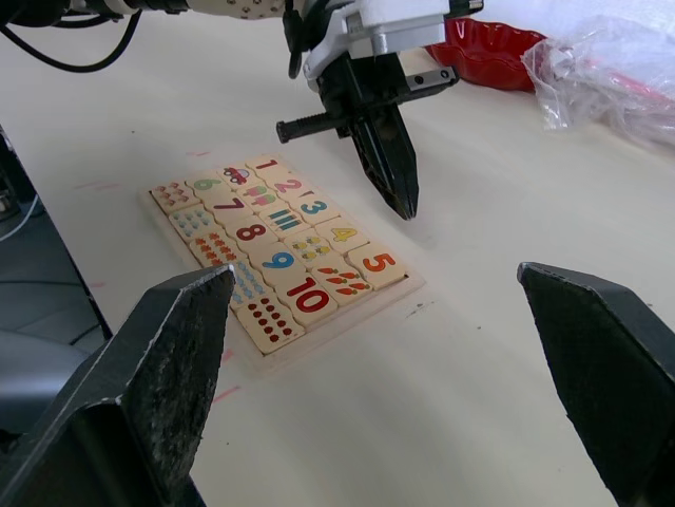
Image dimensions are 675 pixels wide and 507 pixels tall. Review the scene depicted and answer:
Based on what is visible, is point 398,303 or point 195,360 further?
point 398,303

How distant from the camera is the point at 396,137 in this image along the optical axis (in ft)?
0.88

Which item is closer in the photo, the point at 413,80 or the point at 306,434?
the point at 306,434

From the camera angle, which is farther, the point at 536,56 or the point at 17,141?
the point at 536,56

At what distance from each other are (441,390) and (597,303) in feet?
0.55

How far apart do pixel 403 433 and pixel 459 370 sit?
51 mm

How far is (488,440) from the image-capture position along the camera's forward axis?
206 millimetres

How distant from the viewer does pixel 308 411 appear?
21.2 cm

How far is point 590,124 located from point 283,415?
489 mm

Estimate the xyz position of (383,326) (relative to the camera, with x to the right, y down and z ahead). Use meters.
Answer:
(0.026, 0.045, 0.254)

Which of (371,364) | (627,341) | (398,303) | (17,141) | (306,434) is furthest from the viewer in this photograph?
(17,141)

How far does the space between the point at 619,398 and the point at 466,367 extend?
0.18m

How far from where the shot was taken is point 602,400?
71mm

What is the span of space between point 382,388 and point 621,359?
17.0cm

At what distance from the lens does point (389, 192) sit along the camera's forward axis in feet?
0.90

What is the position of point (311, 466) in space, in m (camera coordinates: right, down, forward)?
(-0.013, 0.099, 0.192)

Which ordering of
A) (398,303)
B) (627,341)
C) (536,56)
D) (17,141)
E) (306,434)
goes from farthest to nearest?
(536,56)
(17,141)
(398,303)
(306,434)
(627,341)

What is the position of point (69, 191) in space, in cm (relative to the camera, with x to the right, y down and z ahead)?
(-22.2, -5.0, 33.4)

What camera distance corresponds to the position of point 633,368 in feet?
0.21

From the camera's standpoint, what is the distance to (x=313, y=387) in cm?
22.2

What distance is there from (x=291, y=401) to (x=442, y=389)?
0.08 m

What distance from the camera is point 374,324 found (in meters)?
0.25

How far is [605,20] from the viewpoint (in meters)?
0.53
